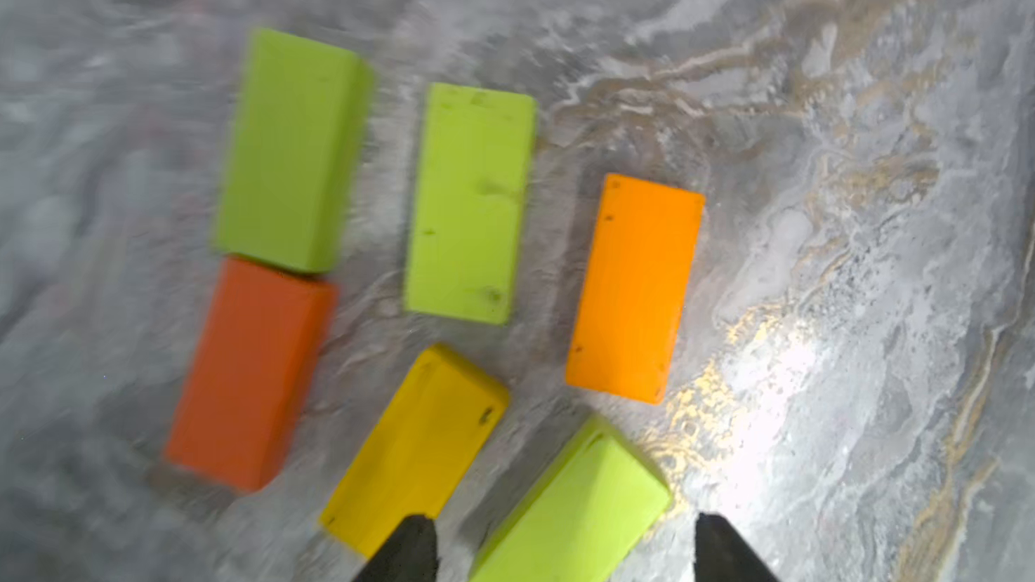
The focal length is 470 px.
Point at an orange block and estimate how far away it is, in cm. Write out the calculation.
Pixel: (634, 293)
Endpoints: (612, 393), (656, 184)
Size in the image = sqrt((656 - 612)^2 + (393 - 184)^2) = 214 px
Real size: about 5.6 cm
Distance = focal length * real size / size in the image = 470 * 5.6 / 214 = 12.3 cm
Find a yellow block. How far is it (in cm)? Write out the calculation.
Pixel: (446, 407)
Endpoints: (356, 549), (473, 365)
Size in the image = sqrt((473 - 356)^2 + (549 - 365)^2) = 218 px
Real size: about 6.1 cm
Distance = focal length * real size / size in the image = 470 * 6.1 / 218 = 13.2 cm
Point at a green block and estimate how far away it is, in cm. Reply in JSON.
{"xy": [306, 94], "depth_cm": 12.8}
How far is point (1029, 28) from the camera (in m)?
0.14
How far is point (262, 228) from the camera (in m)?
0.13
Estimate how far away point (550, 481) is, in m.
0.14
